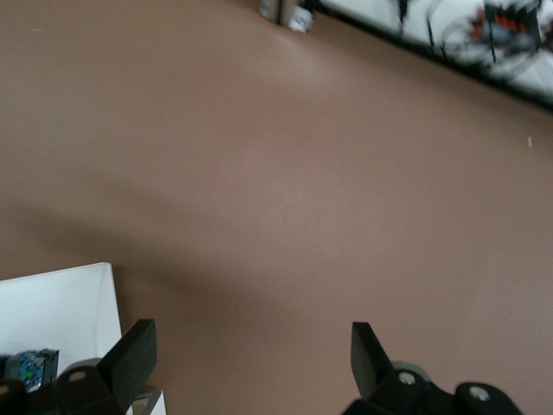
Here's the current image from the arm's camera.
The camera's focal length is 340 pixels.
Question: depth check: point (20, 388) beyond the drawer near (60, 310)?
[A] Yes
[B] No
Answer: [B] No

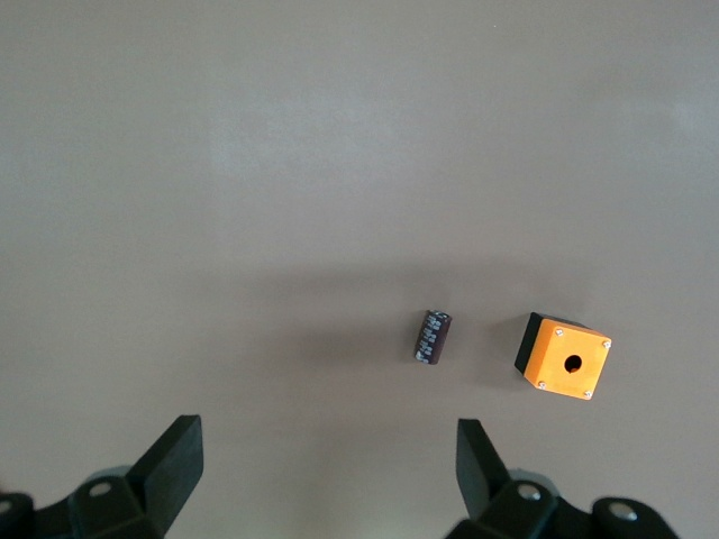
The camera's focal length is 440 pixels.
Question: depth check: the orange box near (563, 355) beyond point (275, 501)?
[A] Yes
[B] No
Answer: [B] No

